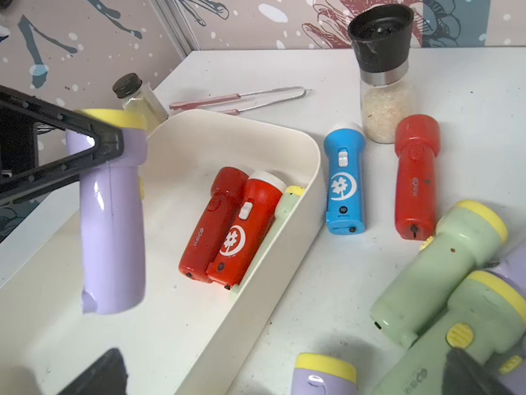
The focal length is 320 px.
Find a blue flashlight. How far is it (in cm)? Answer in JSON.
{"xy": [345, 142], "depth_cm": 34.9}
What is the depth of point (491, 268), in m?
0.239
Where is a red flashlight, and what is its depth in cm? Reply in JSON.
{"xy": [417, 146], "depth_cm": 31.7}
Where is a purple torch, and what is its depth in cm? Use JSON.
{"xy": [109, 183], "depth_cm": 18.6}
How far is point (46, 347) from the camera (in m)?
0.357
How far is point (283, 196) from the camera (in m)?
0.329
